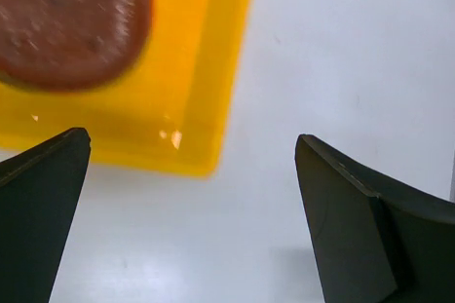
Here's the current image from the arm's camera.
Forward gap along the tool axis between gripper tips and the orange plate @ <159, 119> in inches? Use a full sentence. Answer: The gripper's remaining advance to be level with the orange plate @ <159, 119> is 5.7 inches.
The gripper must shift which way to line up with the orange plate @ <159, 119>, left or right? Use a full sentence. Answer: The lateral correction needed for the orange plate @ <159, 119> is to the left.
